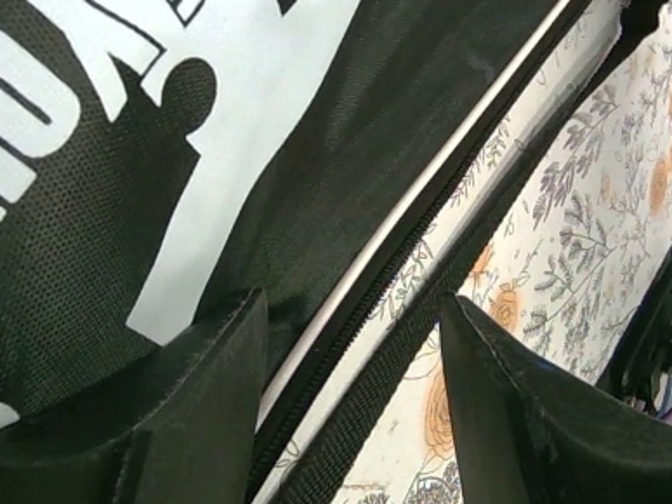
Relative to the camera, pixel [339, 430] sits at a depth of nineteen centimetres.
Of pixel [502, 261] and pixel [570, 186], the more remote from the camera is pixel [570, 186].
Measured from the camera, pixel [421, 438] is twenty-three centimetres away.
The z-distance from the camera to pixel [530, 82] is twenty-four centimetres.
